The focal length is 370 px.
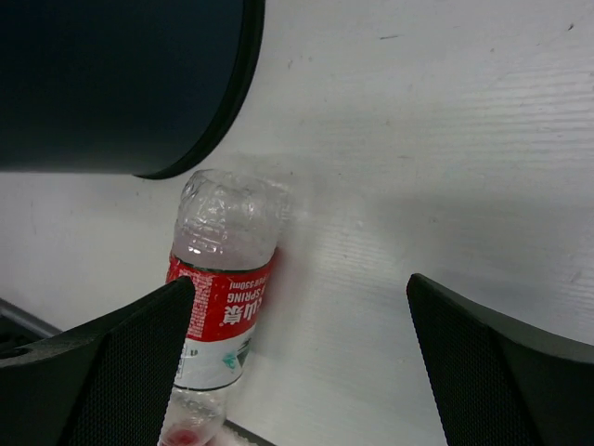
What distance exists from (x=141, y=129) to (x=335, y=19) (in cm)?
12.8

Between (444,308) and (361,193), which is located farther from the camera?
(361,193)

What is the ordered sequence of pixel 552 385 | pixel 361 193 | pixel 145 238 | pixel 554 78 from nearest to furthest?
pixel 552 385 < pixel 554 78 < pixel 361 193 < pixel 145 238

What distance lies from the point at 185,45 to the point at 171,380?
0.17m

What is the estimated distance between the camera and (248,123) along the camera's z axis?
0.24 metres

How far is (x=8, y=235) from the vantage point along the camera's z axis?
0.49 metres

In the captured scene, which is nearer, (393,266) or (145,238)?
(393,266)

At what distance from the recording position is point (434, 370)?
118mm

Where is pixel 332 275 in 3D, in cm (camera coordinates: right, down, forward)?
(1.7, 2.9, 22.4)

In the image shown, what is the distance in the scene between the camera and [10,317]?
0.50 meters

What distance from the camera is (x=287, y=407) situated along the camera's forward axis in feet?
0.84

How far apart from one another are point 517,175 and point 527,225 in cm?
2.3

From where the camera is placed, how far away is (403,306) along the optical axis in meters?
0.20

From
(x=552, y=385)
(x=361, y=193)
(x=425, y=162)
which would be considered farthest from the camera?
(x=361, y=193)

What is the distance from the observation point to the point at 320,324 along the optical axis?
9.19 inches

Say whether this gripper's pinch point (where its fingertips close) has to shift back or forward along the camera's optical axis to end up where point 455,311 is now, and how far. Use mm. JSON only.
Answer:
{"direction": "back", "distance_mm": 47}

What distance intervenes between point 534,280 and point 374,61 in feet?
0.44

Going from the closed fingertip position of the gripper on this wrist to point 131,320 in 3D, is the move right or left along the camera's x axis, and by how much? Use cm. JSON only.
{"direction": "left", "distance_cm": 4.3}

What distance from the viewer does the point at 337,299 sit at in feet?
0.74

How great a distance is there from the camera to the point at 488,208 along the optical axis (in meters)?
0.17

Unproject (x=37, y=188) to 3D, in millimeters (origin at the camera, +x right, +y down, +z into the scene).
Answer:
(-314, -48, 424)

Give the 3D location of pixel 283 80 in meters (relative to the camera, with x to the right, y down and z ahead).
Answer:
(-0.013, -0.092, 0.226)

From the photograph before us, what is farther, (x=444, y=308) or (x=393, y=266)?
(x=393, y=266)

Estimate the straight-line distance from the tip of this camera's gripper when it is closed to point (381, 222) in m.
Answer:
0.07

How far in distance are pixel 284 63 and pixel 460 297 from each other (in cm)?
17.9

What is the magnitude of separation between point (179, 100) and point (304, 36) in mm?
83

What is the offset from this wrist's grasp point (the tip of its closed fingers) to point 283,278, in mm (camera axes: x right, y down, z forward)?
(-13, 15, 95)
